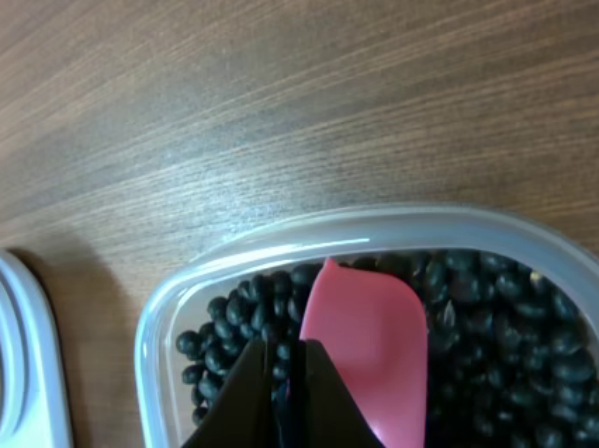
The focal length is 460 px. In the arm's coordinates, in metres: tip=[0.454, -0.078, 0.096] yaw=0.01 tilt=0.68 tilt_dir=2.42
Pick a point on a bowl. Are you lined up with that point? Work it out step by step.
Bowl: pixel (477, 222)
Going straight down, the gripper lands at: (422, 280)
Gap right in the picture ≈ 0.031 m
Gap up in the picture ≈ 0.028 m
Picture right, in the arm's axes = (cos(yaw), sin(yaw)) = (cos(0.01), sin(0.01)) = (1.000, 0.010)
Picture up, in the arm's axes = (-sin(yaw), cos(yaw)) = (-0.010, 1.000)
Move = gap right · picture right + gap up · picture up = 0.031 · (1.000, 0.010) + 0.028 · (-0.010, 1.000) = (0.031, 0.028) m
Goal = tip + move = (0.454, -0.078) + (0.031, 0.028) = (0.485, -0.050) m
Length of the move = √(0.031² + 0.028²) = 0.042 m
Lined up (within 0.02 m)? 0.042 ≥ 0.02, so no
